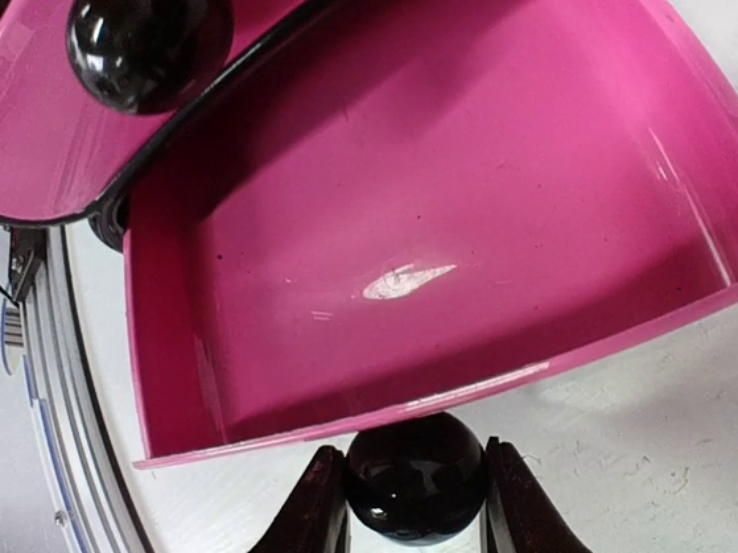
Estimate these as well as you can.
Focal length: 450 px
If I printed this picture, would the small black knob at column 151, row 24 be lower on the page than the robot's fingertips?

No.

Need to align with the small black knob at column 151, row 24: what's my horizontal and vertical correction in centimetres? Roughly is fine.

Left by 4 cm and up by 9 cm.

